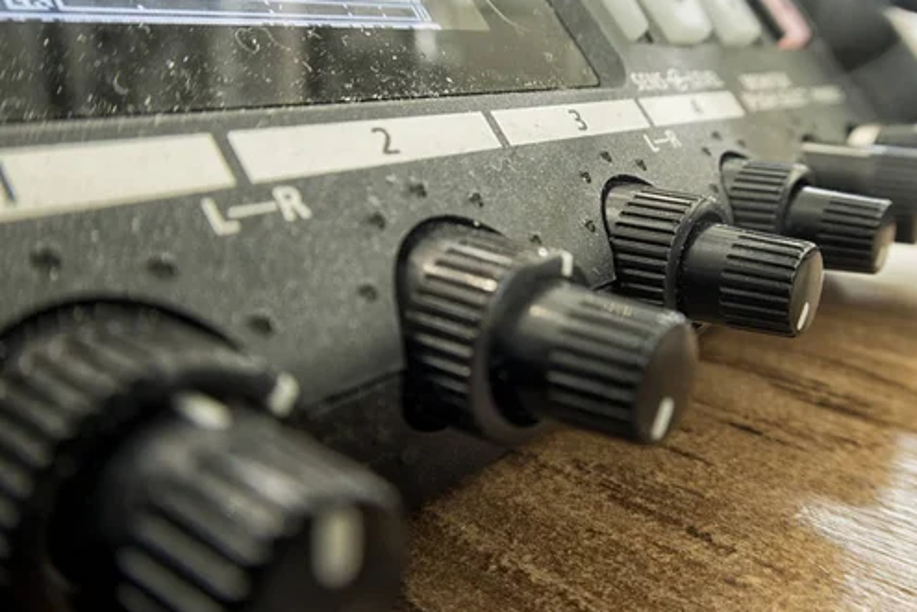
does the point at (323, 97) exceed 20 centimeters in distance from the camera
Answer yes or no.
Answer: no
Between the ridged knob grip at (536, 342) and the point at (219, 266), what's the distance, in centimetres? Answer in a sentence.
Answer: They're about 2.1 centimeters apart.
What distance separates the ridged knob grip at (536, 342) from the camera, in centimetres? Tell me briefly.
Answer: About 9.3 centimeters from the camera.
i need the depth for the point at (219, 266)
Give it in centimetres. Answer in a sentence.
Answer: Its depth is about 9.2 centimeters.
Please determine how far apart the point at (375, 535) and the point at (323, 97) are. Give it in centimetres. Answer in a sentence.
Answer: I'd say 3.9 centimeters.
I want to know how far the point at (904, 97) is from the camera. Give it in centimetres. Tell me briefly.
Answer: Approximately 18.0 centimeters.
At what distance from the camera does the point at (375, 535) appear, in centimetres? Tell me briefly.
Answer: Close to 7.8 centimeters.
